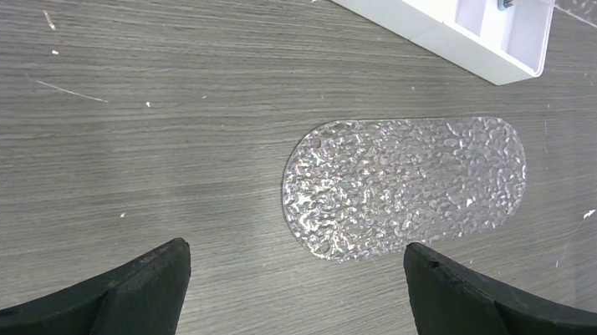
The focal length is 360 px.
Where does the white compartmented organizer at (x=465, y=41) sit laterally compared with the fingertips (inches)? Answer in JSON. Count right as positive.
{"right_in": 5.6}
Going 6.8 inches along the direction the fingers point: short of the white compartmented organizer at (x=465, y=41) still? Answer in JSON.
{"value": true}
